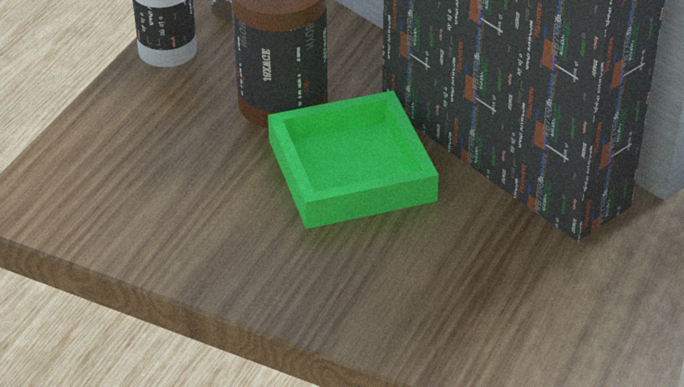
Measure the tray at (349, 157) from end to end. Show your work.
Actual span ≈ 9.2 cm
Edge pixels: (283, 172), (421, 143)
Span in pixels = √((421 - 283)² + (172 - 143)²) = 141 px
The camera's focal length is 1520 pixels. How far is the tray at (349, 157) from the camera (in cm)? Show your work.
Depth = focal length · actual span / span in pixels = 1520 · 9.2 / 141 = 99.2 cm
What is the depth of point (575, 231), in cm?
95.2
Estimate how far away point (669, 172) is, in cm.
96.8
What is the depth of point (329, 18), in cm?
113.8
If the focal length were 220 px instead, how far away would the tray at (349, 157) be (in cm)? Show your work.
Depth = focal length · actual span / span in pixels = 220 · 9.2 / 141 = 14.4 cm
